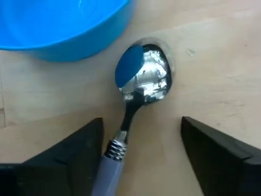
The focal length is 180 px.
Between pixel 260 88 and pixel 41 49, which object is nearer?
pixel 41 49

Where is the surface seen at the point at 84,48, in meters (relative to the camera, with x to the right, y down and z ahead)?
(-0.025, -0.028, 0.098)

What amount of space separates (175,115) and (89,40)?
2.77 inches

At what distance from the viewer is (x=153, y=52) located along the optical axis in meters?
0.105

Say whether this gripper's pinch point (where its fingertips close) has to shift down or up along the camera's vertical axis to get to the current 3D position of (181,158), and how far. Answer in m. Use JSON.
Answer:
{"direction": "down", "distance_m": 0.021}

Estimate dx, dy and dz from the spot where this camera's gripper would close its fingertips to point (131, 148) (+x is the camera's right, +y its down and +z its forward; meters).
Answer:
(-0.009, 0.015, 0.005)

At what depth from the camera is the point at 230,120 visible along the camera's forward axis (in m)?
0.114

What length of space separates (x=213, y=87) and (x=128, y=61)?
0.197ft

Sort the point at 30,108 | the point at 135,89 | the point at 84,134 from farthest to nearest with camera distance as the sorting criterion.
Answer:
the point at 30,108, the point at 135,89, the point at 84,134

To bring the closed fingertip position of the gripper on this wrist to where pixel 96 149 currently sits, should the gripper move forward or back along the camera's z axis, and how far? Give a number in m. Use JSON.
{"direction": "back", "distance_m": 0.021}

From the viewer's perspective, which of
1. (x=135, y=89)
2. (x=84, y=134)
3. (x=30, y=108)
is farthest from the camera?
(x=30, y=108)

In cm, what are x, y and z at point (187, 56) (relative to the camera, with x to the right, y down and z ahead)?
(4.0, -2.9, 12.3)

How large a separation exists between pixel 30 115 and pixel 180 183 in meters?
0.109

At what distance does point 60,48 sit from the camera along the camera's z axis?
0.084m

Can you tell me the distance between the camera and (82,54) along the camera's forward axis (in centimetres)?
10.7

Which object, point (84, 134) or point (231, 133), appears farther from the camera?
point (231, 133)

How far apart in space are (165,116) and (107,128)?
0.126 ft

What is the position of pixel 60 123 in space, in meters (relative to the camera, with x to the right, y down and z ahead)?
(-0.048, 0.017, 0.120)

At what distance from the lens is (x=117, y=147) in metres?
0.099

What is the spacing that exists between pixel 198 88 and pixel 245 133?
41mm

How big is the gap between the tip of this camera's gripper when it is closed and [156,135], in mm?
12

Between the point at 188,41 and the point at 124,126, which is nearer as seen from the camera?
the point at 124,126

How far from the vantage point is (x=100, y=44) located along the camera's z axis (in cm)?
10.5

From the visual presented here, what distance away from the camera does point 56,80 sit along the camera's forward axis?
0.125m

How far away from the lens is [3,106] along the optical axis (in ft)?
0.404

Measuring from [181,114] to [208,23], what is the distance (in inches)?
2.71

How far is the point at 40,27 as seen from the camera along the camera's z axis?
0.122 metres
